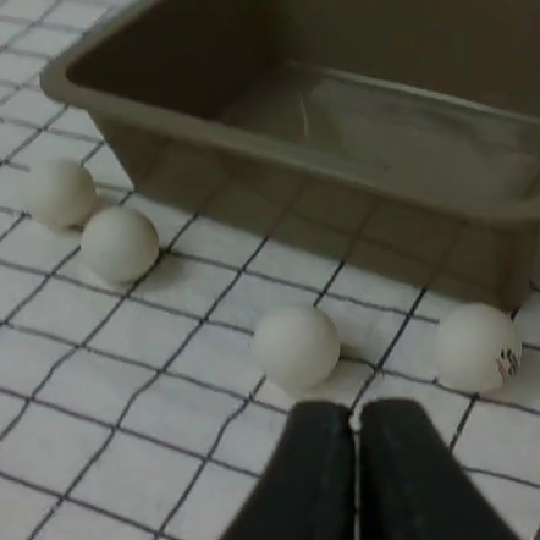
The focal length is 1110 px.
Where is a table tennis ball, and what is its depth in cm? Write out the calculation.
Position in the image: (477, 340)
Endpoints: (478, 304), (478, 392)
Apparent size = 392 - 304 = 88 px
Physical size ≈ 3.9 cm
Depth = focal length × physical size / apparent size = 1110 × 3.9 / 88 = 49.2 cm
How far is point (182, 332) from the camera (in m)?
0.557
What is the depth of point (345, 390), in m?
0.516
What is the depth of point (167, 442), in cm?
50.0
